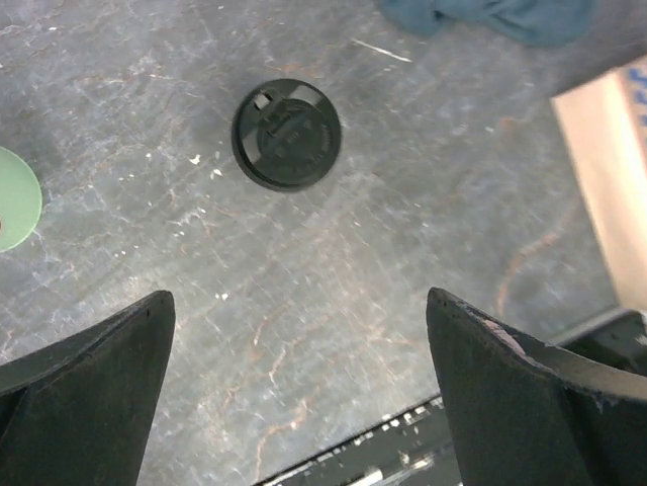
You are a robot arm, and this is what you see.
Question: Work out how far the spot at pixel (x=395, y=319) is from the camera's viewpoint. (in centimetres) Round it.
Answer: ~50 cm

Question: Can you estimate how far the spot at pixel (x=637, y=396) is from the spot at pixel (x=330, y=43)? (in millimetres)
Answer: ~462 mm

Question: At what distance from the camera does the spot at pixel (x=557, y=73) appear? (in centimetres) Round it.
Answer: ~52 cm

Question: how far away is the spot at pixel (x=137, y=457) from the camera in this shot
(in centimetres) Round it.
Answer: ~11 cm

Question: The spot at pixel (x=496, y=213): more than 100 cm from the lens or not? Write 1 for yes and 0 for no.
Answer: 0

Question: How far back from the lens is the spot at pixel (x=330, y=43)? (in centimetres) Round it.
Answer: ~46 cm

